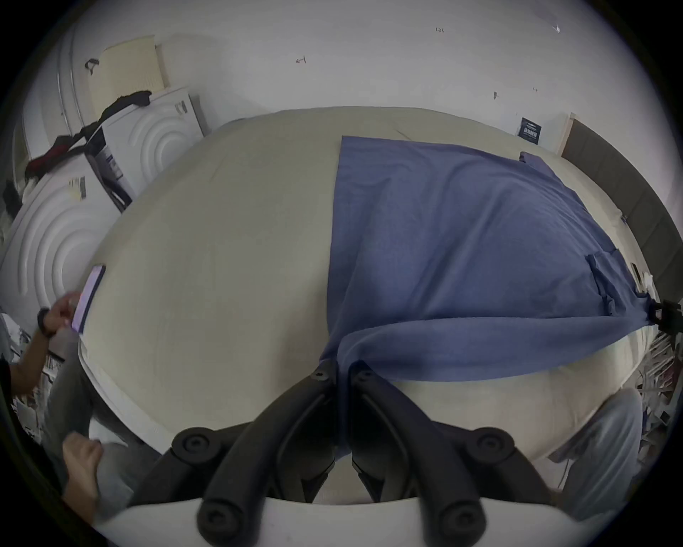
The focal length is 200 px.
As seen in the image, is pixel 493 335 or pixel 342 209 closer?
pixel 493 335

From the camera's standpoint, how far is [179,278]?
0.201 metres

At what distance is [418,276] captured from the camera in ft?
0.589

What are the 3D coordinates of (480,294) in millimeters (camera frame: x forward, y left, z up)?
(167, -134, -20)

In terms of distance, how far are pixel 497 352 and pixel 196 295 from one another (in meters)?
0.302

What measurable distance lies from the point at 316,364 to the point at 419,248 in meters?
0.147

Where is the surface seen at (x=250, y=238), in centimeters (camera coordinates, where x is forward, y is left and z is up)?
(22.5, 10.9, 4.3)

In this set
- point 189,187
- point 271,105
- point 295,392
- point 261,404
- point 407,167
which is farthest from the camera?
point 271,105

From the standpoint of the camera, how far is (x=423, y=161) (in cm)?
29.2

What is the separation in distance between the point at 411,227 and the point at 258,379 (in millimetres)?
210

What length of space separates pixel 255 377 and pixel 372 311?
0.111 meters

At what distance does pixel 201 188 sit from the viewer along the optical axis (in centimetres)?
32.3

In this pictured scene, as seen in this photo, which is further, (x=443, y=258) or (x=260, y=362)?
(x=443, y=258)

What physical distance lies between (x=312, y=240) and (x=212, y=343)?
0.148 metres

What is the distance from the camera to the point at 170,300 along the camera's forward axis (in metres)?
0.184

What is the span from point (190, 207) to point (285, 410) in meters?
0.381

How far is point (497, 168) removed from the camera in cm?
28.9

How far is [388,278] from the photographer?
0.177m

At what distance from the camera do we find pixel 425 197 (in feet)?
0.778

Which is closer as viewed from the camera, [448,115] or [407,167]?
[407,167]

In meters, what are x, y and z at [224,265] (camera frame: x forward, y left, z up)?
(0.206, 0.133, 0.010)

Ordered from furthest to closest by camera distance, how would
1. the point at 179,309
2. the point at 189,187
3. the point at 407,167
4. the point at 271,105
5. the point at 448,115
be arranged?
1. the point at 271,105
2. the point at 448,115
3. the point at 189,187
4. the point at 407,167
5. the point at 179,309

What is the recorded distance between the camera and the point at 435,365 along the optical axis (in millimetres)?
134
